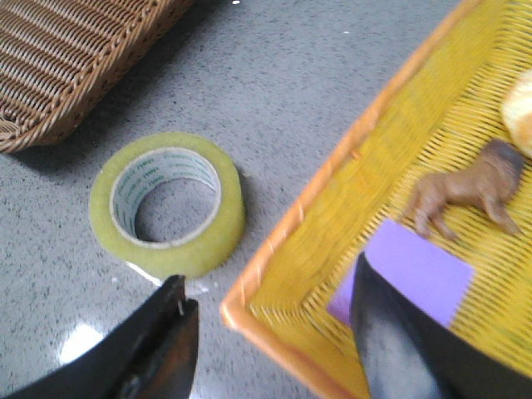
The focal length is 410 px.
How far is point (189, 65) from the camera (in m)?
0.416
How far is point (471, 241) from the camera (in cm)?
32.2
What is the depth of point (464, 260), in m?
0.314
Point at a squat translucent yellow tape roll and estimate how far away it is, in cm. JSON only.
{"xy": [154, 160], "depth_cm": 32.6}
